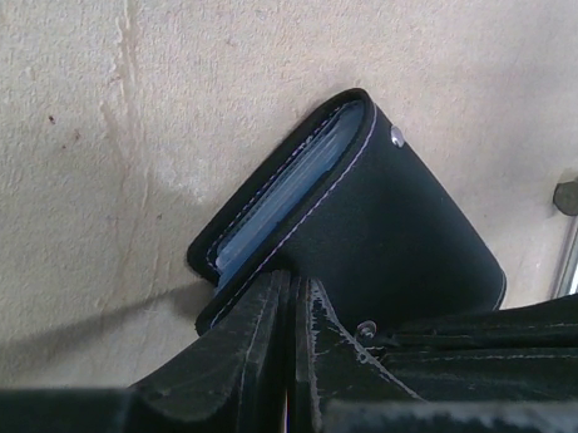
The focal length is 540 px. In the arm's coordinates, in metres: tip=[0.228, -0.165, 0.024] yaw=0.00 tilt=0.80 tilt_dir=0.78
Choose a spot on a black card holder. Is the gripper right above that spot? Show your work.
Black card holder: at (341, 215)
Going straight down, the gripper lands at: (251, 261)
Error right in the image ≈ 0.025 m
Error up in the image ≈ 0.013 m
Image right, in the arm's axes = (cos(yaw), sin(yaw)) = (cos(0.00), sin(0.00)) = (1.000, 0.000)
Image up, in the arm's axes = (-sin(yaw), cos(yaw)) = (0.000, 1.000)
Move = error right × image right + error up × image up = 0.025 × (1.000, 0.000) + 0.013 × (0.000, 1.000) = (0.025, 0.013) m
New position = tip + move = (0.228, -0.165) + (0.025, 0.013) = (0.253, -0.152) m
Distance to move = √(0.025² + 0.013²) = 0.028 m
Lined up (within 0.02 m)? 0.028 ≥ 0.02, so no
